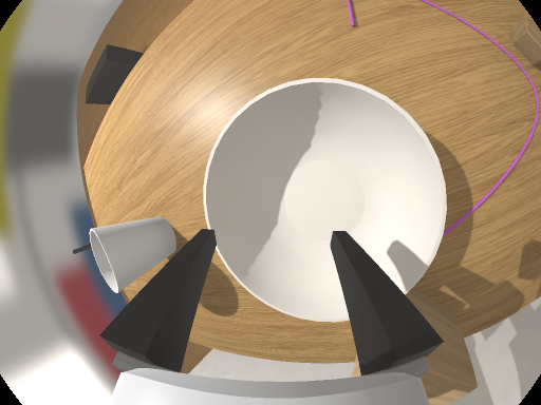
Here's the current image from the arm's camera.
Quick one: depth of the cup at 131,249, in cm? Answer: The cup at 131,249 sits 19.2 cm from the camera.
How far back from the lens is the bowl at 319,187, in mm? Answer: The camera is separated from the bowl at 319,187 by 162 mm.
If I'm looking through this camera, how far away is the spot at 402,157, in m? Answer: In camera coordinates, the spot at 402,157 has a depth of 0.110 m.
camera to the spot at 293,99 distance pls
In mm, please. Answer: The spot at 293,99 sits 121 mm from the camera.
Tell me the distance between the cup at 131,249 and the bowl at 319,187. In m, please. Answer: The segment joining the cup at 131,249 and the bowl at 319,187 has a length of 0.219 m.
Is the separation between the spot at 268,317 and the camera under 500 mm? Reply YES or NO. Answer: YES
